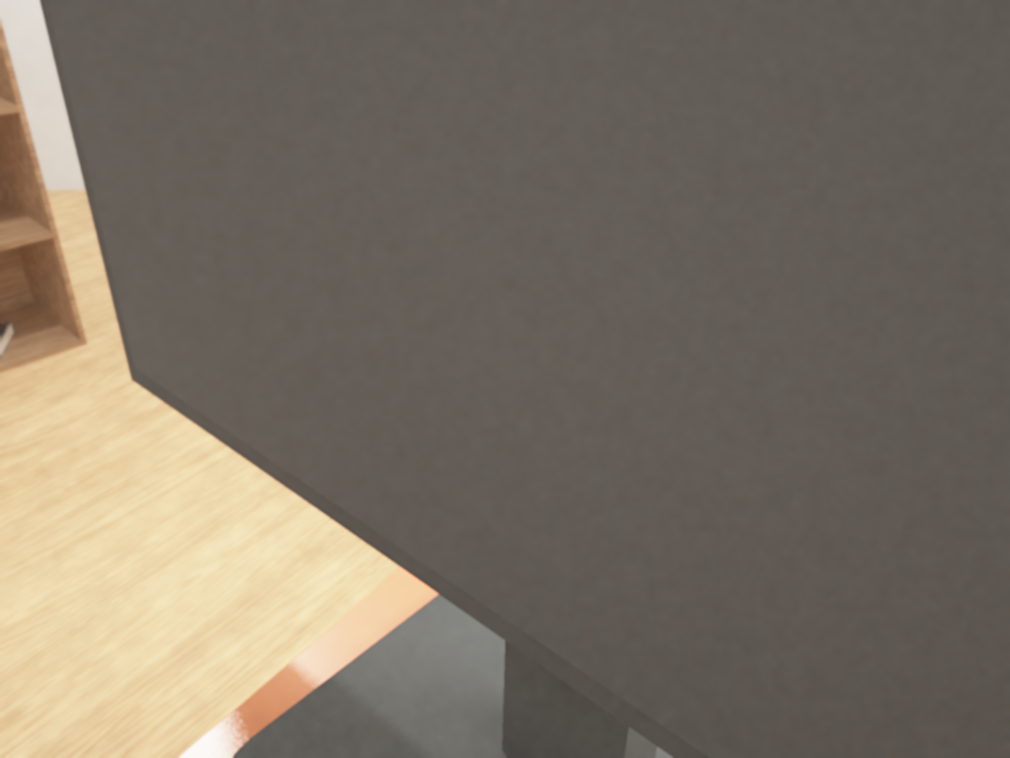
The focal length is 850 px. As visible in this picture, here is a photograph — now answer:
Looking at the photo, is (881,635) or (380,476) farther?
(380,476)

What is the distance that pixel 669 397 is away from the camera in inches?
8.08

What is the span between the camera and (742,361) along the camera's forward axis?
0.188 m

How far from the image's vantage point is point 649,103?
0.179m

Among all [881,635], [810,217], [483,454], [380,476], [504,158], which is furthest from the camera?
[380,476]

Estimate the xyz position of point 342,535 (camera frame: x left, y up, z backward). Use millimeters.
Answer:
(280, -270, -1464)

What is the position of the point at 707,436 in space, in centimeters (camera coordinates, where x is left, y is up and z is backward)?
(-4.8, -1.4, -20.2)

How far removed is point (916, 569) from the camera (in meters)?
0.179

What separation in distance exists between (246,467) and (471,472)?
1.443 metres

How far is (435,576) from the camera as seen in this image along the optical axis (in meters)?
0.311

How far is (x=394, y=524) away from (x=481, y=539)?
0.048m

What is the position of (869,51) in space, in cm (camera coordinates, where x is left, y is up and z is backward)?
(-6.3, 5.6, -14.7)

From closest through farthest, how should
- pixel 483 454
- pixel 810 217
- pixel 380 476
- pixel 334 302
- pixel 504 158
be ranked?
pixel 810 217 < pixel 504 158 < pixel 483 454 < pixel 334 302 < pixel 380 476

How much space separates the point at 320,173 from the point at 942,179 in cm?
18.0

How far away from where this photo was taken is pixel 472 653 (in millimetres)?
390

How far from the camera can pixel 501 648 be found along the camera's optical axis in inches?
15.46

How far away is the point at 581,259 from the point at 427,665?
243 millimetres

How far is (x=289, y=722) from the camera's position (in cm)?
35.7

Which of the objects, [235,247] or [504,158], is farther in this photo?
[235,247]

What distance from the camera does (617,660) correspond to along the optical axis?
0.846ft

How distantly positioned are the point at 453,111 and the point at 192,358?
0.700 feet

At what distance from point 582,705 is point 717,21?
0.745 feet

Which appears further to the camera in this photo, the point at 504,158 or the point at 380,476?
the point at 380,476
